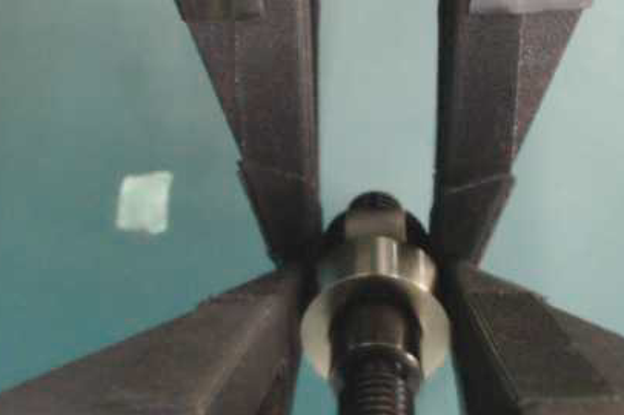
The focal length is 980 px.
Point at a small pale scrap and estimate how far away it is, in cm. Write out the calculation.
Location: (145, 202)
Edges: (116, 199), (169, 204)
Size in the image = sqrt((169 - 116)^2 + (204 - 199)^2) = 53 px
True size: about 1.3 cm
Depth = focal length * true size / size in the image = 980 * 1.3 / 53 = 24.0 cm
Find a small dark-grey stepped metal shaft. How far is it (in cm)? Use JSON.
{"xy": [377, 414], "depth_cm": 13.7}
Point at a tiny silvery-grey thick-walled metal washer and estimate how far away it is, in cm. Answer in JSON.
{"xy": [377, 263], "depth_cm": 15.7}
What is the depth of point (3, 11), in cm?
26.0
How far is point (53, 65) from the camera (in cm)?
25.6
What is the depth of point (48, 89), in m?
0.253
